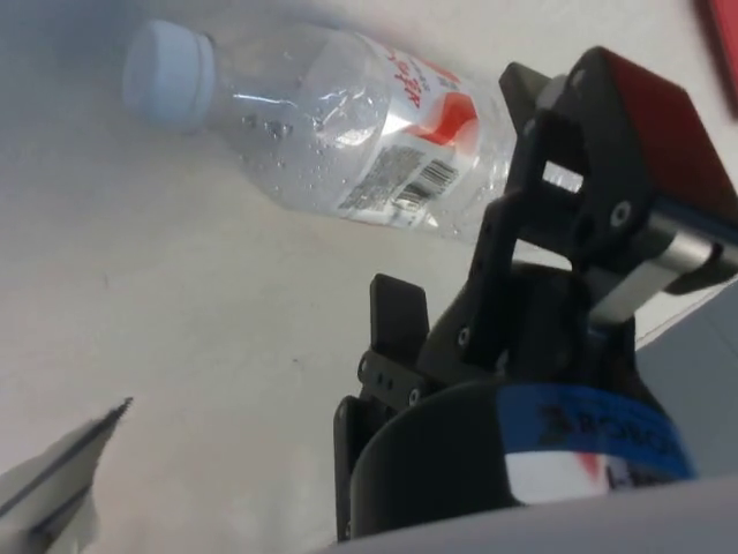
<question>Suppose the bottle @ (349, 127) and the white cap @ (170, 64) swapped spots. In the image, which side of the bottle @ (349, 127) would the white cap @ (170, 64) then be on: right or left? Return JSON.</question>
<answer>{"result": "right"}</answer>
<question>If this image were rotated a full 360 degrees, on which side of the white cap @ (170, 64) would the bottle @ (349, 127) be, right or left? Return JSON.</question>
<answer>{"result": "right"}</answer>
